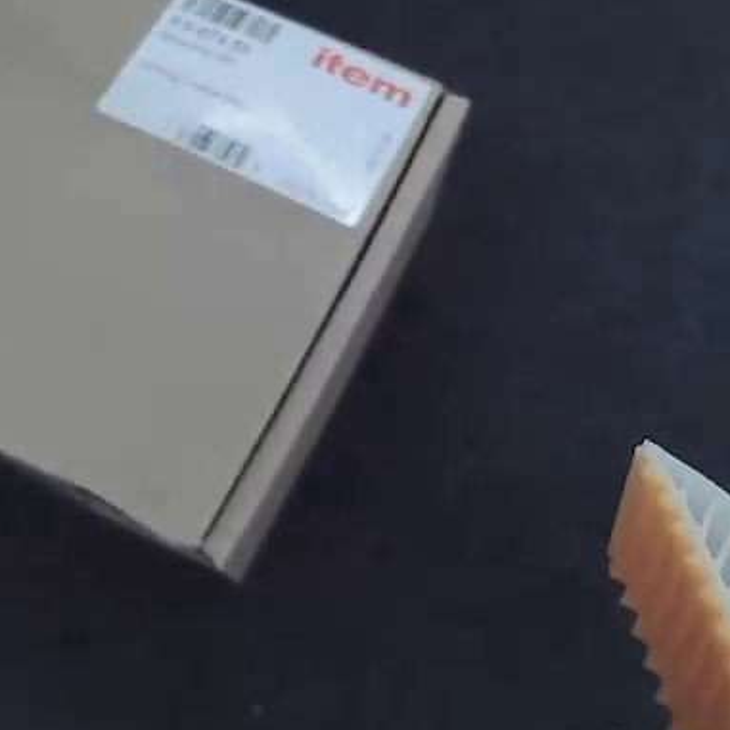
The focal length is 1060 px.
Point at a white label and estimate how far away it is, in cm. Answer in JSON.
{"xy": [261, 100], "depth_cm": 24.3}
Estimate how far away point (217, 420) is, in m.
0.217
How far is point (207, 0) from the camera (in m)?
0.254
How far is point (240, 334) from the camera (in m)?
0.224
